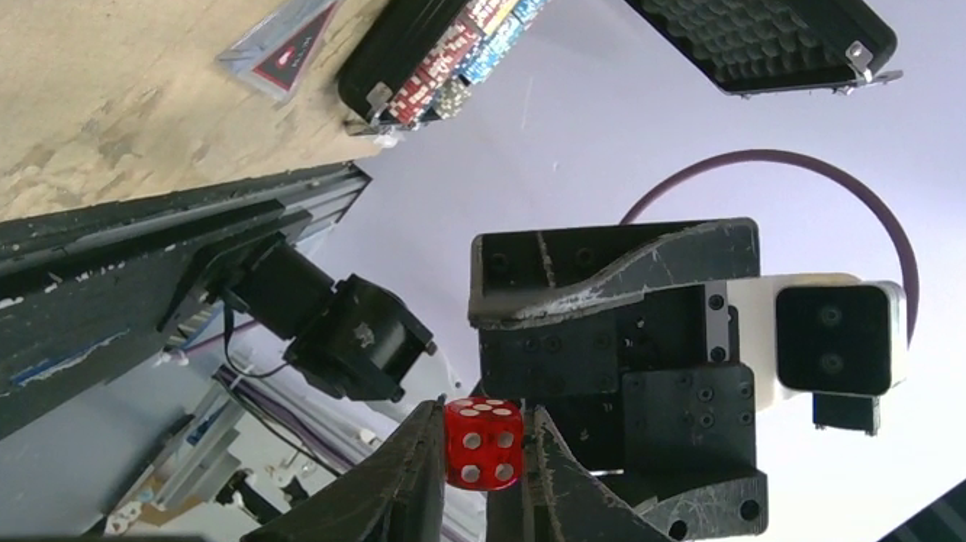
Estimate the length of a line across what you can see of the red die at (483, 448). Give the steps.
Real span ≈ 2.1 cm
Edges: (483, 399), (483, 490)
Span in pixels = 490 − 399 = 91 px
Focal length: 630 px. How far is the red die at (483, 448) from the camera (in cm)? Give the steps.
Depth = focal length × real span ÷ span in pixels = 630 × 2.1 ÷ 91 = 14.5 cm
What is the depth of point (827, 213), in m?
0.77
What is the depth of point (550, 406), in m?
0.24
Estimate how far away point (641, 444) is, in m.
0.23
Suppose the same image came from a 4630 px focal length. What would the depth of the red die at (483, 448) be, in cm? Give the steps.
Depth = focal length × real span ÷ span in pixels = 4630 × 2.1 ÷ 91 = 106.8 cm
